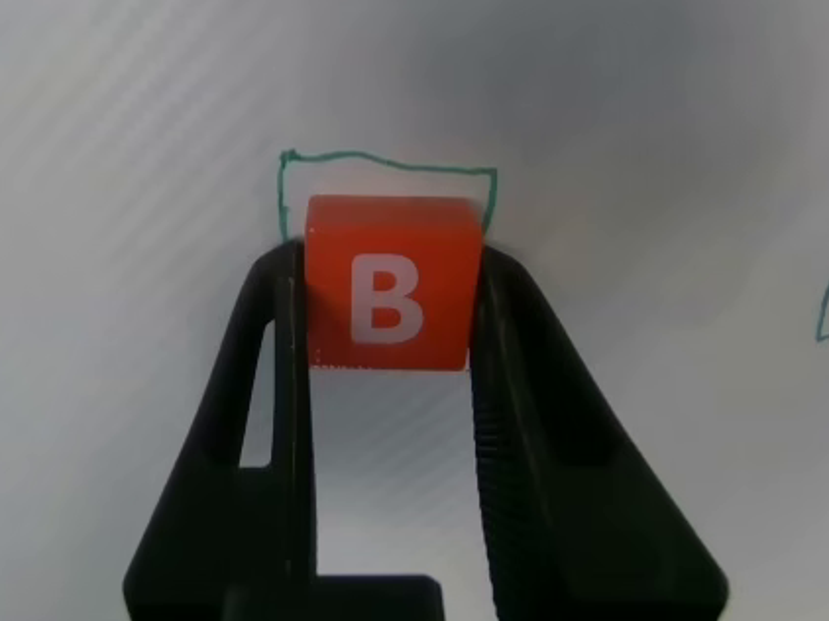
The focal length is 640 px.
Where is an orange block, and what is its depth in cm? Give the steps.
Pixel: (393, 246)
Edge pixels: (391, 368), (394, 197)
Span in the image = √((394 - 391)² + (368 - 197)²) = 171 px
Physical span ≈ 3.1 cm
Depth = focal length × physical span / span in the image = 640 × 3.1 / 171 = 11.6 cm
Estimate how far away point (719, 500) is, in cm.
15.3
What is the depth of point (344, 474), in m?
0.150
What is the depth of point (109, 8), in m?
0.104
